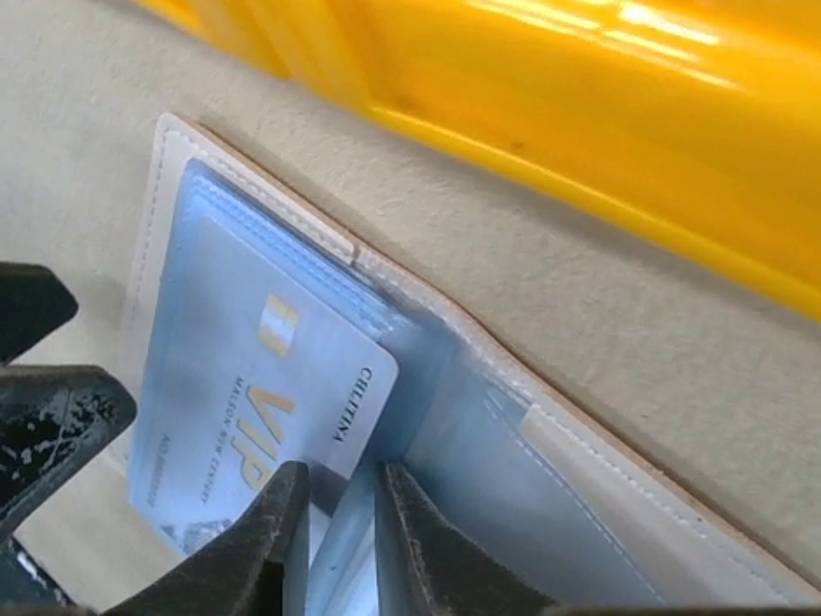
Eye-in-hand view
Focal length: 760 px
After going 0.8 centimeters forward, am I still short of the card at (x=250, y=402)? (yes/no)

yes

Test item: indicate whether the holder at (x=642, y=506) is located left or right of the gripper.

right

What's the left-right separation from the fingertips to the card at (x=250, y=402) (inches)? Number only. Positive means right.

-0.8

